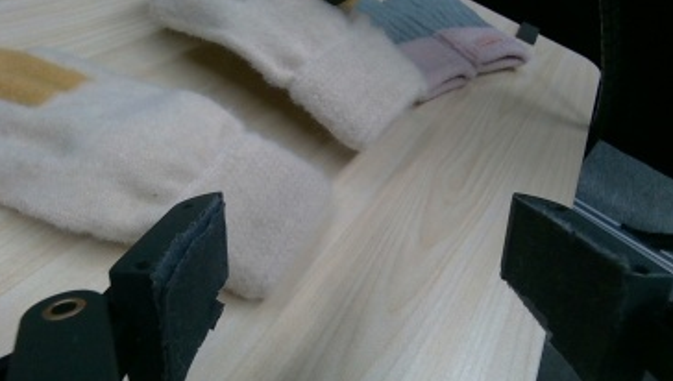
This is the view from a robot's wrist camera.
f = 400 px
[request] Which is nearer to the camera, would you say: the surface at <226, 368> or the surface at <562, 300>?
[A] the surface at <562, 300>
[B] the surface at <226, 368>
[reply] A
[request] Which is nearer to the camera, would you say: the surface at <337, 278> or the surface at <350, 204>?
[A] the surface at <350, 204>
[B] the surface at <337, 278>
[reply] B
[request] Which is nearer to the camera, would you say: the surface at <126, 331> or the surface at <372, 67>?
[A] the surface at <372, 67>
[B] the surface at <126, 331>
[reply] B
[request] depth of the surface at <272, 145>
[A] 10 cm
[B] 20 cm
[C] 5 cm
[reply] B
